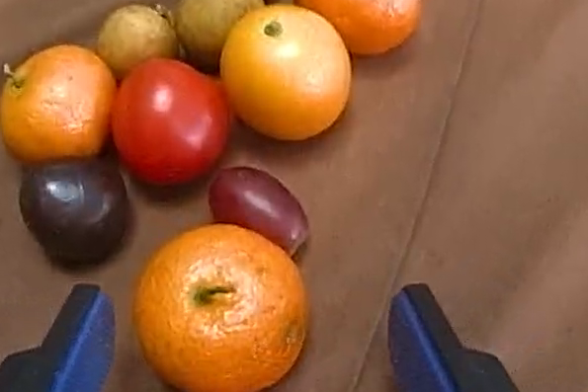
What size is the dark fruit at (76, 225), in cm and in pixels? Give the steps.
Physical size ≈ 2.7 cm
Edges: (70, 160), (80, 264)
Size in the image = sqrt((80 - 70)^2 + (264 - 160)^2) = 104 px
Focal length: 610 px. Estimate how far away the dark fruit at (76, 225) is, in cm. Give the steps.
Depth = focal length * physical size / size in the image = 610 * 2.7 / 104 = 15.8 cm
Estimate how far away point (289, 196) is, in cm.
15.1
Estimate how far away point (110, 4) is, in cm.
21.7
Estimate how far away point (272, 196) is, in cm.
14.9
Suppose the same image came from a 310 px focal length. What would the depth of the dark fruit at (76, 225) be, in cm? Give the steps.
Depth = focal length * physical size / size in the image = 310 * 2.7 / 104 = 8.0 cm
